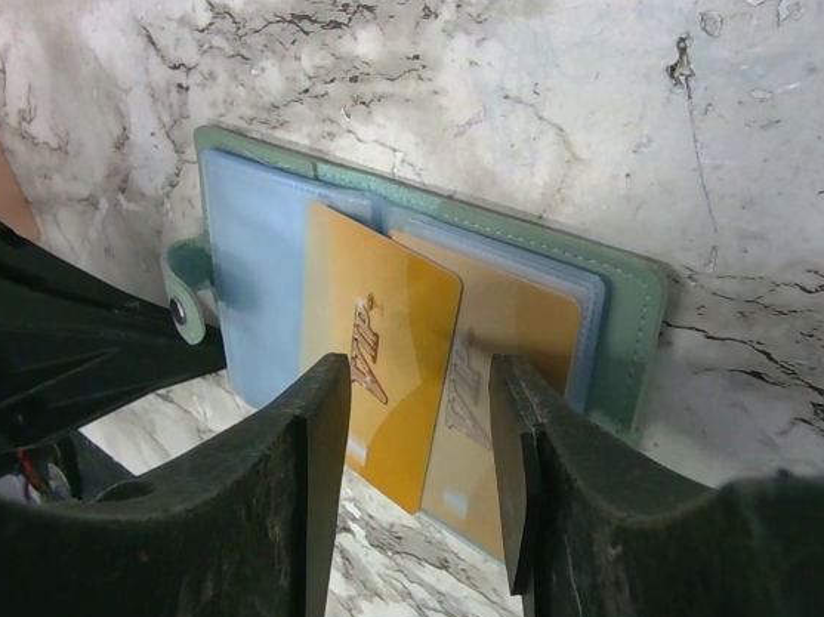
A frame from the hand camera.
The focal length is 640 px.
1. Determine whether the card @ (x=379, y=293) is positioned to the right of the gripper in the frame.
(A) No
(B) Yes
A
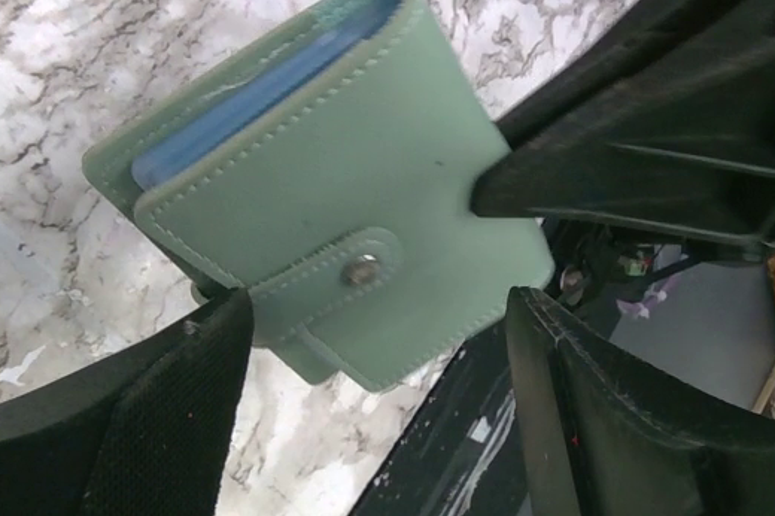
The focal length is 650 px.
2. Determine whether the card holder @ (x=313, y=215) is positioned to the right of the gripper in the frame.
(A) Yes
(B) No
B
